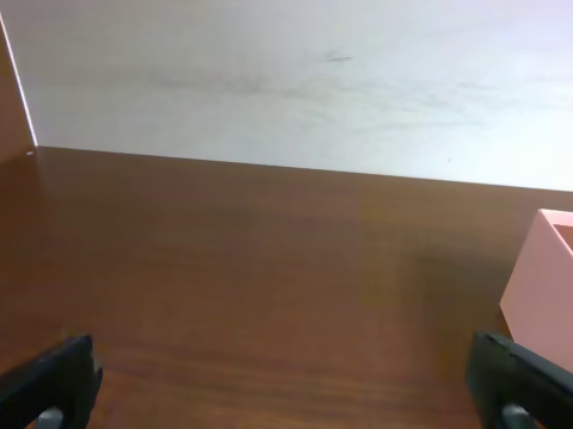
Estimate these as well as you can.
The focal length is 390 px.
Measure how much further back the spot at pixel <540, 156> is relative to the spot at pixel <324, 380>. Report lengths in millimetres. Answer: Looks like 280 mm.
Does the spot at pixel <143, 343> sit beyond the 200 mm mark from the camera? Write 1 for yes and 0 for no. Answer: 1
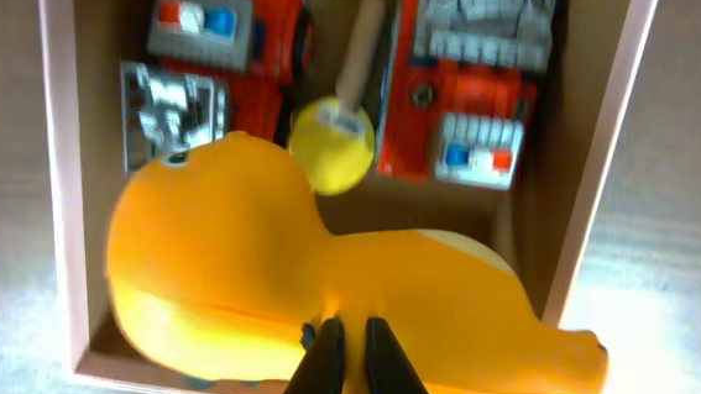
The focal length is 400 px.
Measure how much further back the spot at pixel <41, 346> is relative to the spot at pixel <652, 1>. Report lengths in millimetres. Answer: Looks like 166 mm.
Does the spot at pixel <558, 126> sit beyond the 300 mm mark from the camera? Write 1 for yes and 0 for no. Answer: 0
